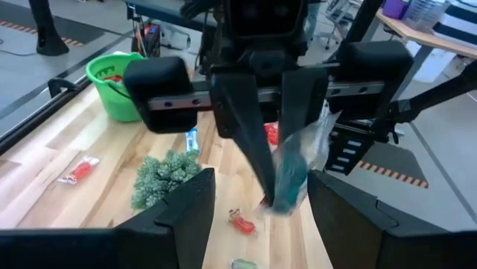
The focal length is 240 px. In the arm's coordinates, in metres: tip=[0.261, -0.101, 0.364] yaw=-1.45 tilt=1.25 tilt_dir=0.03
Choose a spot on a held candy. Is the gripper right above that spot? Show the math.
Held candy: pixel (294, 168)
Going straight down, the gripper lands: below the image
Gap right in the image ≈ 0.018 m
Gap up in the image ≈ 0.012 m
Image right, in the arm's axes = (cos(yaw), sin(yaw)) = (cos(-1.45), sin(-1.45)) = (0.121, -0.993)
Image up, in the arm's axes = (-sin(yaw), cos(yaw)) = (0.993, 0.121)
Move = gap right × image right + gap up × image up = 0.018 × (0.121, -0.993) + 0.012 × (0.993, 0.121) = (0.014, -0.016) m
Target = tip + move = (0.261, -0.101) + (0.014, -0.016) = (0.275, -0.117) m
Distance to move = √(0.014² + (-0.016)²) = 0.021 m
Lined up (within 0.02 m)? 0.021 ≥ 0.02, so no
